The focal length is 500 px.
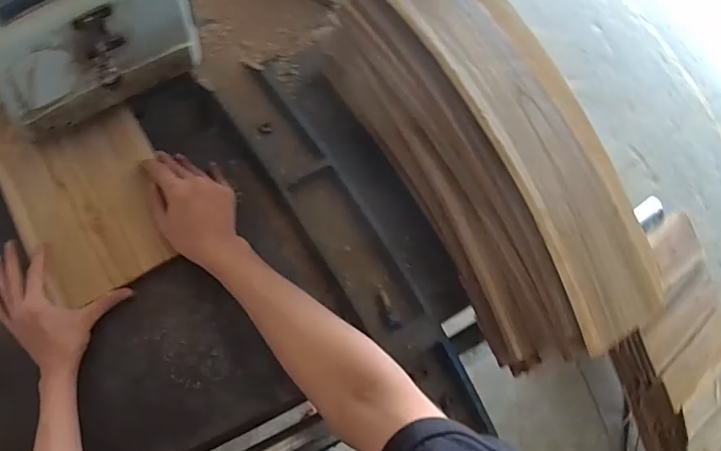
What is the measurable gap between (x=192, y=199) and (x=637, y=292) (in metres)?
0.528

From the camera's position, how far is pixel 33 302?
47.0cm

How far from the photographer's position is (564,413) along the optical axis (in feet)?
5.251

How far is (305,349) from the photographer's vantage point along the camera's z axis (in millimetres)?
426

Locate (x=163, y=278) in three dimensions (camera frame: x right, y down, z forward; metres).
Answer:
(-0.243, 0.063, 0.574)

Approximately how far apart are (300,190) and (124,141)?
24.5 cm

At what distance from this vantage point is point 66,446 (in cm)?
38.8

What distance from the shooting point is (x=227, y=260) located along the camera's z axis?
507 millimetres

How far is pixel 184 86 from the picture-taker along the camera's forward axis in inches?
25.73

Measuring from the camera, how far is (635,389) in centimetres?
144.3

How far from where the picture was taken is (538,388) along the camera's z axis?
5.070ft

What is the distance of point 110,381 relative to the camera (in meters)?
0.507

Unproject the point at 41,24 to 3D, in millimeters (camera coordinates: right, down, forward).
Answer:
(-319, -239, 424)

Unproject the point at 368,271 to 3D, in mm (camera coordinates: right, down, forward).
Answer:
(9, 56, 614)

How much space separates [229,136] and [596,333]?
509mm
